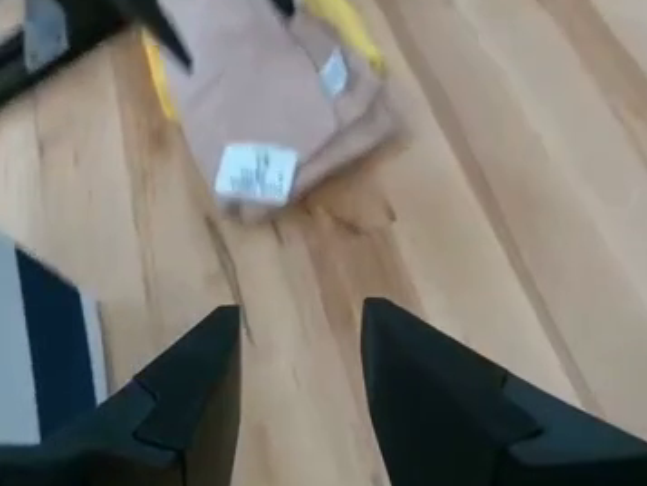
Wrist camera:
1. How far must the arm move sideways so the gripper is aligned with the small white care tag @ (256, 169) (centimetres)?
0.8 centimeters to the left
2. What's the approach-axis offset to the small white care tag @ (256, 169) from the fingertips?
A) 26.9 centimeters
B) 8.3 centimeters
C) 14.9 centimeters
A
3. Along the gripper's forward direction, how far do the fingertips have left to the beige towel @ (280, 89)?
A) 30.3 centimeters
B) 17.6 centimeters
A
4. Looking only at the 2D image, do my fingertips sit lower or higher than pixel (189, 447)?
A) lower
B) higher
B
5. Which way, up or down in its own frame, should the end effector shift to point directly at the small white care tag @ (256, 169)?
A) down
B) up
A
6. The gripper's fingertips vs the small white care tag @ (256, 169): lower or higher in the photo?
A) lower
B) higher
A
